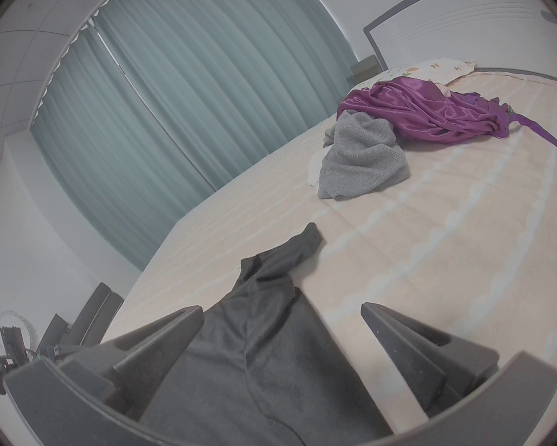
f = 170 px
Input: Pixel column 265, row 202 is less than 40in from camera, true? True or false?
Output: true
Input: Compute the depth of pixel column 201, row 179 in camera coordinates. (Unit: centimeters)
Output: It's roughly 145.6cm from the lens.
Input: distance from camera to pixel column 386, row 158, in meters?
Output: I'd say 0.216m.
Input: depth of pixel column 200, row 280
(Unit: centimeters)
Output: It's 34.4cm away.
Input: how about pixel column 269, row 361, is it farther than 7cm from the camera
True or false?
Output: true
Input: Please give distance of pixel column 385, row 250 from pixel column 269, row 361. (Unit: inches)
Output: My estimate is 6.4in.
